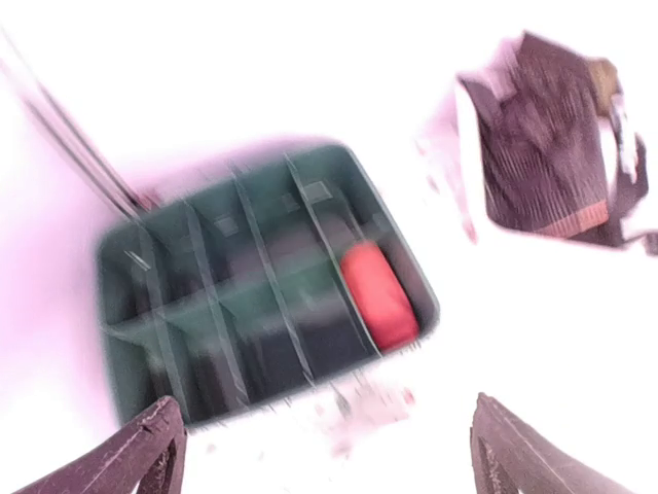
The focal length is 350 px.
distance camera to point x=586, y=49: 14.0 inches
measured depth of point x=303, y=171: 15.2 inches
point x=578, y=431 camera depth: 11.0 inches
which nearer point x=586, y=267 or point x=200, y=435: point x=200, y=435
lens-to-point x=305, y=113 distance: 16.3 inches
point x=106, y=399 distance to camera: 12.7 inches
